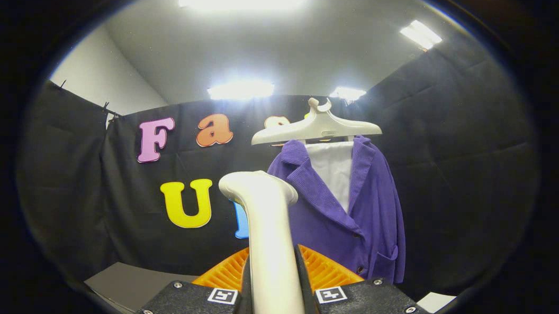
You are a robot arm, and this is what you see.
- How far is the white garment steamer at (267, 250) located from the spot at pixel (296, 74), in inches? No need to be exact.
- ~121 inches
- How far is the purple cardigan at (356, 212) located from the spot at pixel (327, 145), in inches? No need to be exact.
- ~8 inches
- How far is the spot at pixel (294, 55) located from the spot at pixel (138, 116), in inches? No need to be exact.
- ~86 inches
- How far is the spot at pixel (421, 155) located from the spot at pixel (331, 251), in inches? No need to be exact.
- ~27 inches
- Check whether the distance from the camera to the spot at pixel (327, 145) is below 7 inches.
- no
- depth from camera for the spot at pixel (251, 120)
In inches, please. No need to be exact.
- ~41 inches
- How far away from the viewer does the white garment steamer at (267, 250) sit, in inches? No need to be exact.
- ~4 inches
